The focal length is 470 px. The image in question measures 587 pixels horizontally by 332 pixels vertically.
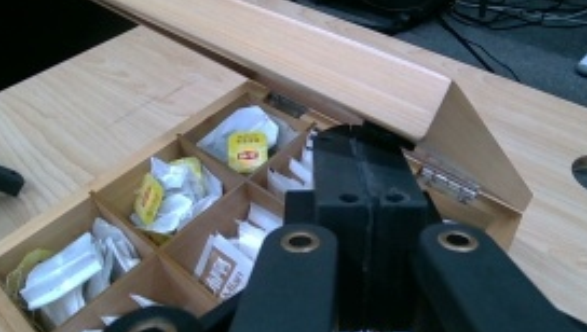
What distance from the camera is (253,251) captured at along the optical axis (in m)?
0.282

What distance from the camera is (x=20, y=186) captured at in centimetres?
40.4

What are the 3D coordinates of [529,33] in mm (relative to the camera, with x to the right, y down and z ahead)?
(897, -503, 1706)

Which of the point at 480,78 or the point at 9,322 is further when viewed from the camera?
the point at 480,78

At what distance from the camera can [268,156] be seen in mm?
346

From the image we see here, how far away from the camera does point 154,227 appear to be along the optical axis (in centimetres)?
30.3

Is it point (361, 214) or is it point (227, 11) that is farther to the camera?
point (227, 11)

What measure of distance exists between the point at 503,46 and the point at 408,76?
5.896ft

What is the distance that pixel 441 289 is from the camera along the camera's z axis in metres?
0.062

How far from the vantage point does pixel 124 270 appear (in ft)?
0.925

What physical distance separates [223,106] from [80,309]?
6.71 inches

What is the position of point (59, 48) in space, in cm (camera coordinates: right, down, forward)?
(-53.0, -26.8, 106.3)

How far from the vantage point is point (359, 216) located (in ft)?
0.252

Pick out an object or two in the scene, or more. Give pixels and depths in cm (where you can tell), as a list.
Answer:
- raised lid (212, 33)
- tea sachets (180, 188): 31.4 cm

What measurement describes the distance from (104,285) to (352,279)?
23.6 cm

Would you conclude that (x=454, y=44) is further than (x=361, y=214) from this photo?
Yes

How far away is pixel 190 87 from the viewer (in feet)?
1.661

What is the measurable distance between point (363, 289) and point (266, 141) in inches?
10.50
